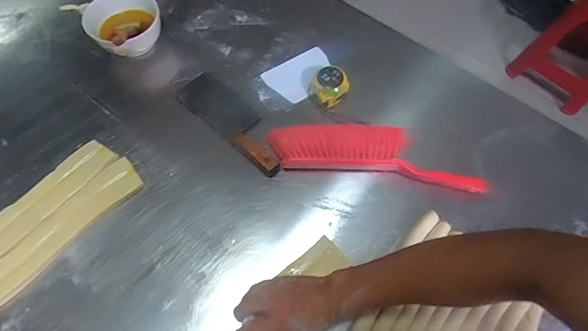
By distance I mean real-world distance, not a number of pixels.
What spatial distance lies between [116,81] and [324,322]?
2.129ft

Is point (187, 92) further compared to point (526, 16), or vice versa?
point (526, 16)

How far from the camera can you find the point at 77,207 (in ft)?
2.046

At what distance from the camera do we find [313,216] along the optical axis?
632 millimetres

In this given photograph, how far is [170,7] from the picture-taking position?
2.781 ft

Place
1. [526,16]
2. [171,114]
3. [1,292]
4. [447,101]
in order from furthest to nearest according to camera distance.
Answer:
[526,16], [447,101], [171,114], [1,292]

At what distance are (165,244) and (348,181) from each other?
347mm

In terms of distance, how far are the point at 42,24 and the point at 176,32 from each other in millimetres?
324

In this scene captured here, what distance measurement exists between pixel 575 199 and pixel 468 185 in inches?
10.65

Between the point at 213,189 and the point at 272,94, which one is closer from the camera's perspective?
the point at 213,189

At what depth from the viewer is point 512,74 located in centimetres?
187.1

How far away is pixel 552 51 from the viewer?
1.767m

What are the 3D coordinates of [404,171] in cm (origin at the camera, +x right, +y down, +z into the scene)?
(20.4, 1.2, 64.7)

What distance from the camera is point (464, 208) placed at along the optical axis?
2.102 ft

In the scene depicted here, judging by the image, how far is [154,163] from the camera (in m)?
0.668

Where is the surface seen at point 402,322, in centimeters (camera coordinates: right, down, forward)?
(16.3, 23.7, 52.9)

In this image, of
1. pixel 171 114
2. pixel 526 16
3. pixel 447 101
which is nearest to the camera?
pixel 171 114

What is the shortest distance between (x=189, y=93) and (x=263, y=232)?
346 mm

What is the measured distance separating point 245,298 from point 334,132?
32.2 centimetres

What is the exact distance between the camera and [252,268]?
59.0 cm

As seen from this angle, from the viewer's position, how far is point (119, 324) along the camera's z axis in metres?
0.545

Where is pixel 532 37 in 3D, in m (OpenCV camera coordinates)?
(1.189, -0.640, 1.750)
